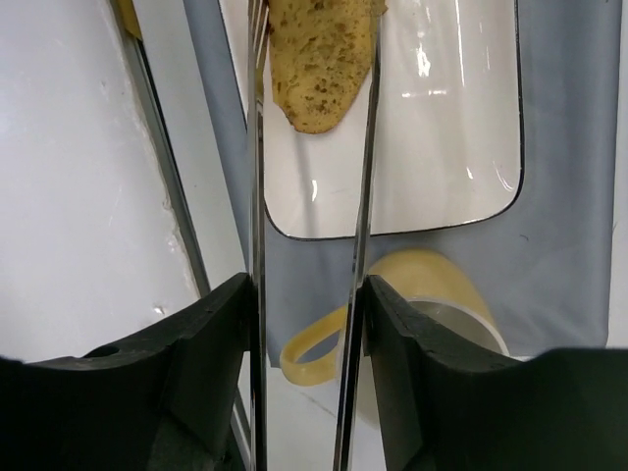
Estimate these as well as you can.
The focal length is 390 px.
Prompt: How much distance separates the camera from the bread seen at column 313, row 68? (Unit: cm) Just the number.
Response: 21.5

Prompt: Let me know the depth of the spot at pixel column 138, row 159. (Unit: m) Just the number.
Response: 0.285

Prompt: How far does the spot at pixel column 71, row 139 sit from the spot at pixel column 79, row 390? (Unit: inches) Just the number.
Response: 12.1

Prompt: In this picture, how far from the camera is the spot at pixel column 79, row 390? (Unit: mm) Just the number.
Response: 48

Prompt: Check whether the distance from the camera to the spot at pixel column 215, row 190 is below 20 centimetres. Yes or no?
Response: no

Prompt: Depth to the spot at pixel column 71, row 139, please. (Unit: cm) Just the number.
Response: 29.3

